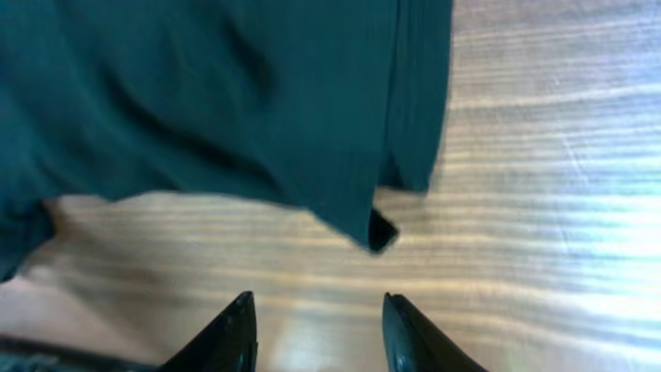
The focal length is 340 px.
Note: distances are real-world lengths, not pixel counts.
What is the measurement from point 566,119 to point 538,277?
86 mm

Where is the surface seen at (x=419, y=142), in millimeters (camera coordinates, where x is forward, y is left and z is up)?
(174, -48, 22)

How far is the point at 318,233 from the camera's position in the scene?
0.719ft

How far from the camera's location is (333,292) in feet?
0.768

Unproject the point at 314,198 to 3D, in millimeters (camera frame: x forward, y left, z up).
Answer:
(197, 8, -8)

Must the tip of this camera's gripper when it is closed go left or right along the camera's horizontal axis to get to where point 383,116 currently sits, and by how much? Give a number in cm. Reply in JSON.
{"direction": "right", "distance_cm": 2.9}

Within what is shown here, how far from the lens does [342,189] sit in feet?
0.630

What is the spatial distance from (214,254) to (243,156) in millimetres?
94

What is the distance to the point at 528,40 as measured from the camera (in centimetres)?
14.4

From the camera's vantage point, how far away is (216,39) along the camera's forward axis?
0.609ft

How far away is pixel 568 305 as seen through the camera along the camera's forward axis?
0.596ft

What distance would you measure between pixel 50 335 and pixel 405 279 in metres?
0.460

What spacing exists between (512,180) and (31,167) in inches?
13.90

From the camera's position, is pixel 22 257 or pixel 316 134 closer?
pixel 316 134

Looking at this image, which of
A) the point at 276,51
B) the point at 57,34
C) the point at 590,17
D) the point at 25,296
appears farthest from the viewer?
the point at 25,296

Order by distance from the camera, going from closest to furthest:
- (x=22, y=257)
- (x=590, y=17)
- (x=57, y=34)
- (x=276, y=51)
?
(x=590, y=17), (x=276, y=51), (x=57, y=34), (x=22, y=257)

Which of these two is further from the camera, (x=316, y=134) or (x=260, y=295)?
(x=260, y=295)

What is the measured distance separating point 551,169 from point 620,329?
99mm

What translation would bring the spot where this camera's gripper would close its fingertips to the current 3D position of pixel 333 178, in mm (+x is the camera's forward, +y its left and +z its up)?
(99, -3, 39)

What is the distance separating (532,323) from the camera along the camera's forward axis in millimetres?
193

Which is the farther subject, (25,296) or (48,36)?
(25,296)

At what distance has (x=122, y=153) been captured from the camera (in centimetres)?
23.8

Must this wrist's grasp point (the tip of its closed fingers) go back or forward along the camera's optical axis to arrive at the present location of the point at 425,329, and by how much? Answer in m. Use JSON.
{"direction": "back", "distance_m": 0.025}

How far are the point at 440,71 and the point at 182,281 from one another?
0.258 metres

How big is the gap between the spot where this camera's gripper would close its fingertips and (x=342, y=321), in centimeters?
16.0

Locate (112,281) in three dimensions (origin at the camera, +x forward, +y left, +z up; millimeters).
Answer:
(322, 209, -94)

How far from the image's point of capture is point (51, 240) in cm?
32.8
